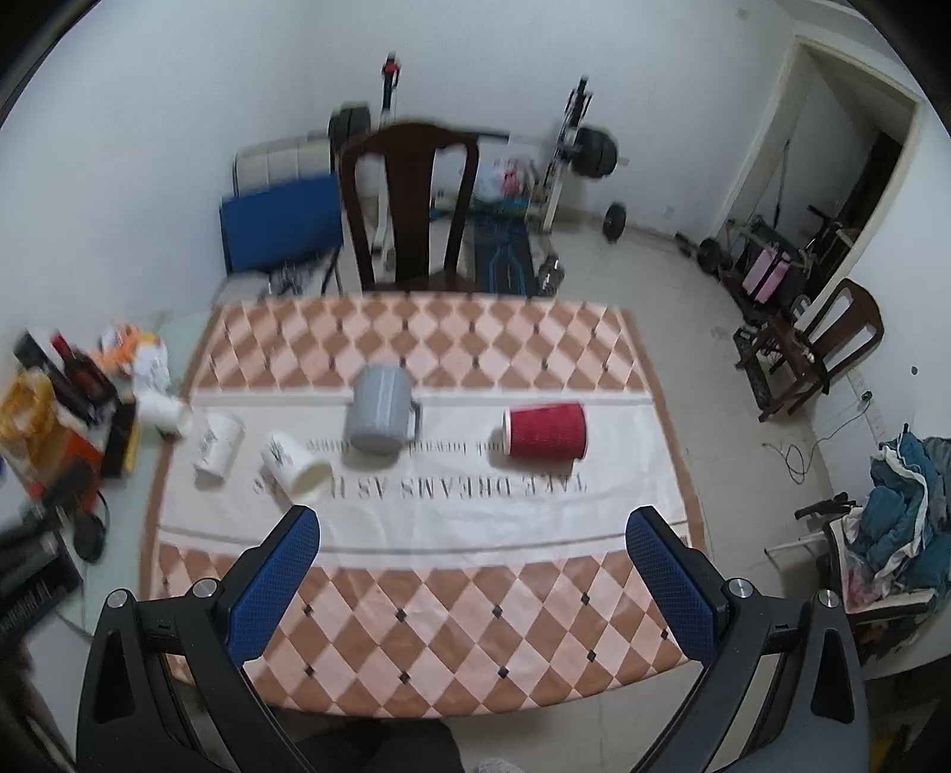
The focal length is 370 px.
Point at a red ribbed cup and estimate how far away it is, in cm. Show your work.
Pixel: (545, 430)
Edges: (503, 433), (587, 433)
Size in the image = 587 - 503 = 84 px
Actual size: about 11.4 cm
Depth = focal length * actual size / size in the image = 370 * 11.4 / 84 = 50.2 cm
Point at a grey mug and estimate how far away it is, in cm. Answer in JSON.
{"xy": [381, 409], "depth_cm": 46.1}
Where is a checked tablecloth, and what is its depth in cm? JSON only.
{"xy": [452, 619], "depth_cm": 39.8}
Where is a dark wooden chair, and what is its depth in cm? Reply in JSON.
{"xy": [411, 203], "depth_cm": 99.1}
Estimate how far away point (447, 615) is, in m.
0.400
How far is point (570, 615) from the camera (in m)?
0.412
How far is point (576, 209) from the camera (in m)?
2.247
